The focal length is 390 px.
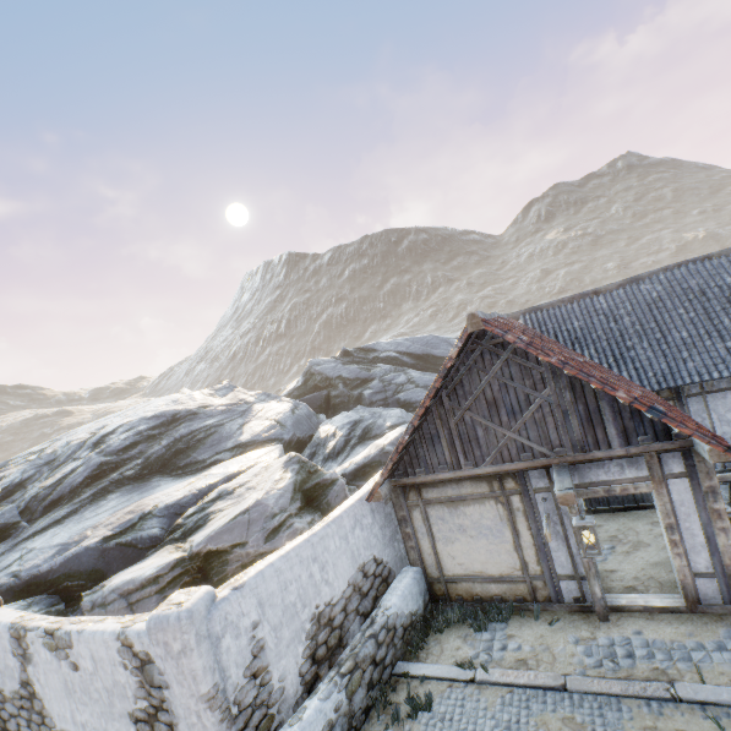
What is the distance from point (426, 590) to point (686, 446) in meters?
5.86

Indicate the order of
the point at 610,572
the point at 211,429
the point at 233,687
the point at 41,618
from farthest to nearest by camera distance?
the point at 211,429 → the point at 610,572 → the point at 41,618 → the point at 233,687

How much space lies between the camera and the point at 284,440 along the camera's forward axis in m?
18.5

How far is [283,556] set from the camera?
6.60 metres

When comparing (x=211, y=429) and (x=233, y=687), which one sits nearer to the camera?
(x=233, y=687)

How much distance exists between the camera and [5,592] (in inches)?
448

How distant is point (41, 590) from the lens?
1156 centimetres

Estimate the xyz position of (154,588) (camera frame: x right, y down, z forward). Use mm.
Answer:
(-4974, 5274, 9226)

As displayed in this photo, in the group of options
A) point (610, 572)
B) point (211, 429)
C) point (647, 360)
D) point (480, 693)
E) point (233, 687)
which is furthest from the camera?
point (211, 429)

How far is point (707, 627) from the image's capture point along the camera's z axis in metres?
6.45

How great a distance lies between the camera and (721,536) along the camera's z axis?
21.5ft

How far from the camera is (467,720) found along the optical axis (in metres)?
6.02

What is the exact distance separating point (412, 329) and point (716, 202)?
67162 millimetres

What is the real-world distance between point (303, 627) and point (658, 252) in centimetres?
8252

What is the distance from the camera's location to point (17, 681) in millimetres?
6925

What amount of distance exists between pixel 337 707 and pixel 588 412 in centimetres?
635

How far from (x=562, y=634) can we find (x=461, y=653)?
1.87m

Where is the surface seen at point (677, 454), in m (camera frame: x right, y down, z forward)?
(5.31, 1.53, 6.68)

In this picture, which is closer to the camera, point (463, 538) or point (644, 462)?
point (644, 462)

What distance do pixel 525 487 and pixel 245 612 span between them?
543 cm

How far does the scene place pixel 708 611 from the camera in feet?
22.0

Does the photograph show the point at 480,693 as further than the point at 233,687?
Yes

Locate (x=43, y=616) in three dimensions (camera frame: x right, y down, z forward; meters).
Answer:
(-5.73, 4.47, 6.94)
